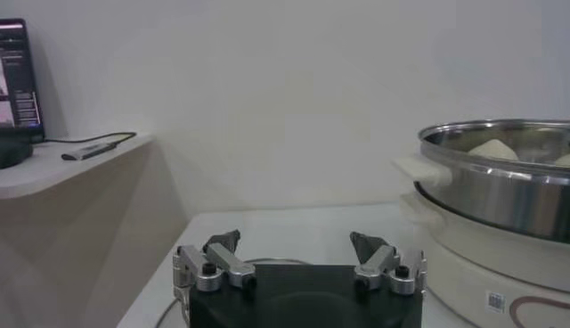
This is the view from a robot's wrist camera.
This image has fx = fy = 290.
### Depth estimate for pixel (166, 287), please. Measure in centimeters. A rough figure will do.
48

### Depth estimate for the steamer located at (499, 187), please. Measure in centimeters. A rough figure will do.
30

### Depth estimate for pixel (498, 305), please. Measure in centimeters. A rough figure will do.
33

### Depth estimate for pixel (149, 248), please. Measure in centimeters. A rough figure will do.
77

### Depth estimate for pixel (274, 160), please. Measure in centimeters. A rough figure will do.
69

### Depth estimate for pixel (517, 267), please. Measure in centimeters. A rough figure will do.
31

